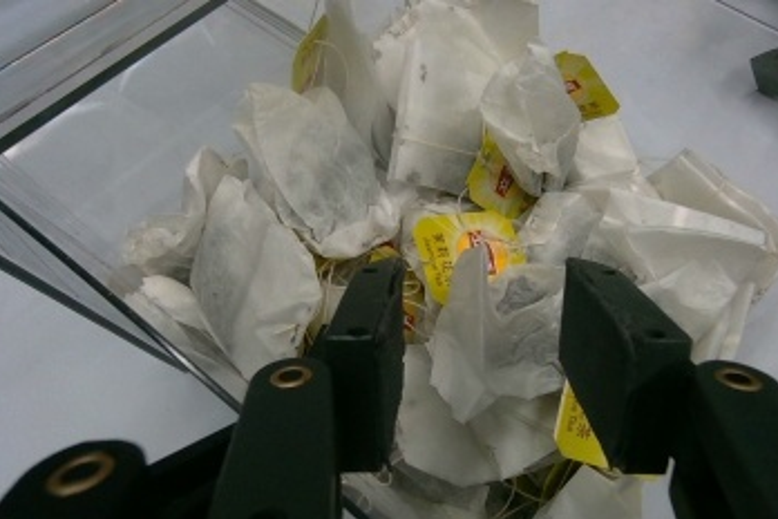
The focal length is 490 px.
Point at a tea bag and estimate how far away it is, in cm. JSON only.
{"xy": [528, 110], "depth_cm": 12.7}
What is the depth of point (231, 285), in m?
0.133
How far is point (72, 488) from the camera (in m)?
0.050
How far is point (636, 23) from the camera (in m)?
0.272
